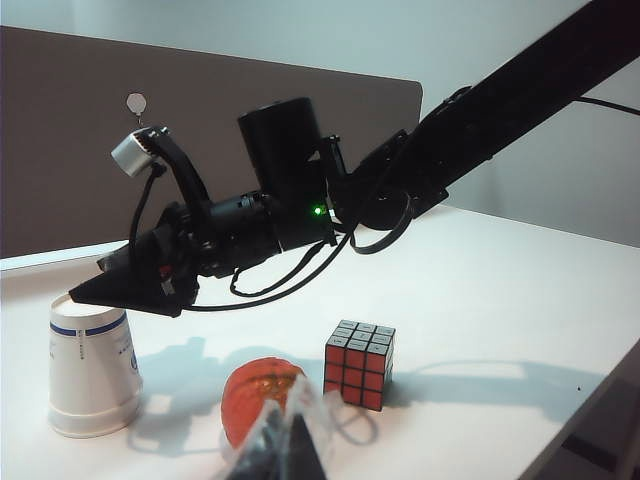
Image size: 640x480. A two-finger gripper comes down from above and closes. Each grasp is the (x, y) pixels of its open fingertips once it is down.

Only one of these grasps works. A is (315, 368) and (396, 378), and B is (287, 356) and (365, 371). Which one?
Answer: A

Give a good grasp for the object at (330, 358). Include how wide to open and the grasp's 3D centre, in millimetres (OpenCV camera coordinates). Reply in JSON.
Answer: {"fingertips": [[321, 354], [399, 371]], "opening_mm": 79, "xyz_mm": [30, 120, 448]}

